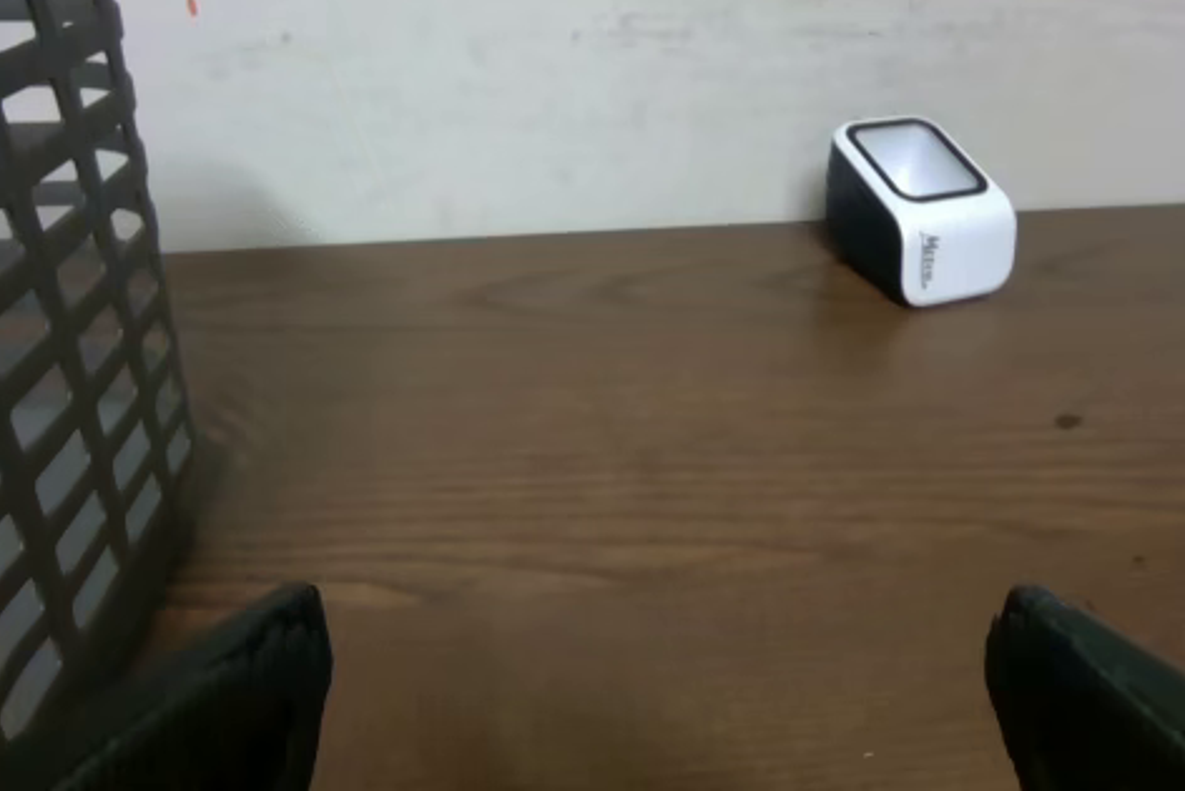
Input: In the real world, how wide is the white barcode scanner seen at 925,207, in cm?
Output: I'd put it at 12.4 centimetres.
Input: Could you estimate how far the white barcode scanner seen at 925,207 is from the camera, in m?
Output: About 0.495 metres from the camera.
